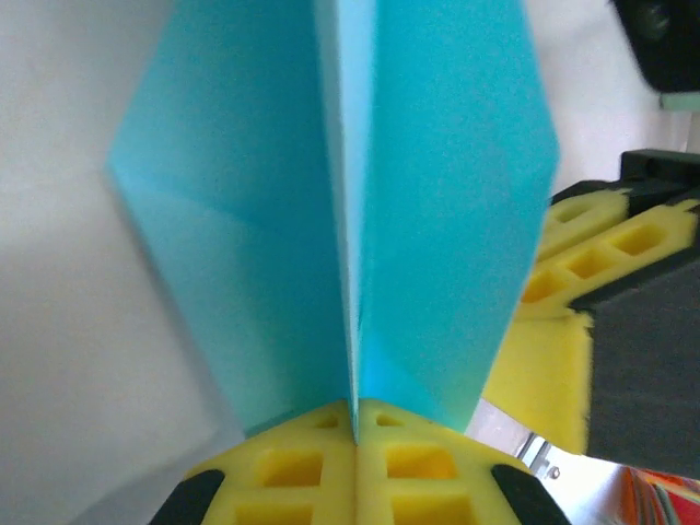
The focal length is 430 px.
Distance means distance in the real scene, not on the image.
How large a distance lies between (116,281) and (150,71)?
0.115 feet

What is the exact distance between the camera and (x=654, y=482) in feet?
1.98

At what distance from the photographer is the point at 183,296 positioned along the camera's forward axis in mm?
81

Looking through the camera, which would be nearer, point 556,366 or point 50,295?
point 50,295

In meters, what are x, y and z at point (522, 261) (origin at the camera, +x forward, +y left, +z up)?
(0.084, -0.033, 0.000)

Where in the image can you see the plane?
[328, 219]

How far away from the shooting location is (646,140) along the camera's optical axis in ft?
1.07

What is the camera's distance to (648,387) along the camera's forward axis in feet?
0.29

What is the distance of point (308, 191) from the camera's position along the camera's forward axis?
80 mm

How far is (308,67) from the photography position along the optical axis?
0.07m

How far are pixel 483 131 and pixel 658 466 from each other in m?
0.08

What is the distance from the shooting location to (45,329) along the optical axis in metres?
0.07

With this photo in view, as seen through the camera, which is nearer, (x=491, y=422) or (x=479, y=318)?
(x=479, y=318)

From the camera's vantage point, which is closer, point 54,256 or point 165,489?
point 54,256

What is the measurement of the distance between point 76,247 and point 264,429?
0.06m

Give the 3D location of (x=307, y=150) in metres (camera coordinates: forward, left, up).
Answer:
(0.077, 0.008, 0.020)

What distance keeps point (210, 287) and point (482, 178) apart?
55 mm

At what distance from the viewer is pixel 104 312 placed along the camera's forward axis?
2.83 inches
